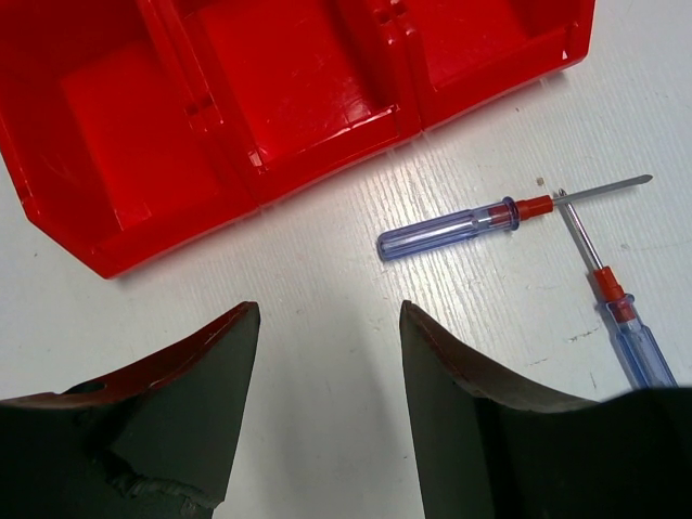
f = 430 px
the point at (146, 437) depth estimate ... 6.7 centimeters
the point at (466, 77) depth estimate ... 26.8 centimeters
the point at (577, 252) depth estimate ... 29.6 centimeters
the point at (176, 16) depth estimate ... 24.6 centimeters
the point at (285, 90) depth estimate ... 31.7 centimeters
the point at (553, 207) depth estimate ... 30.1 centimeters
